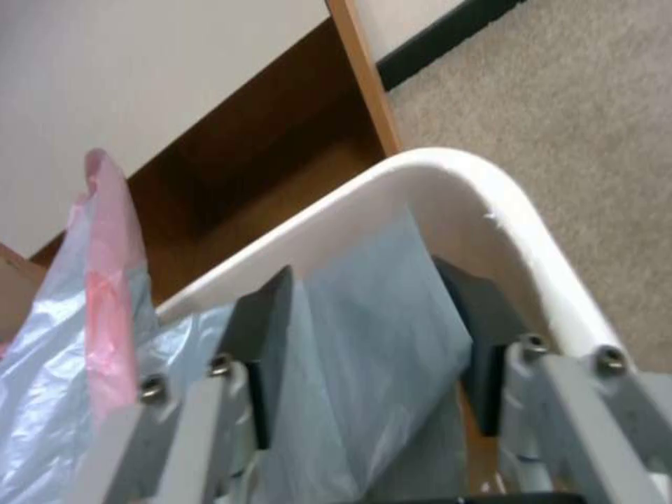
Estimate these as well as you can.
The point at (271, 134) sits 667 millimeters from the camera.
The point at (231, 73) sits 294 millimeters from the camera.
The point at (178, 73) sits 287 millimeters from the camera.
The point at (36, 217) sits 343 millimeters from the camera.
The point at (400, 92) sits 692 millimeters from the camera.
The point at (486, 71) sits 597 millimeters from the camera.
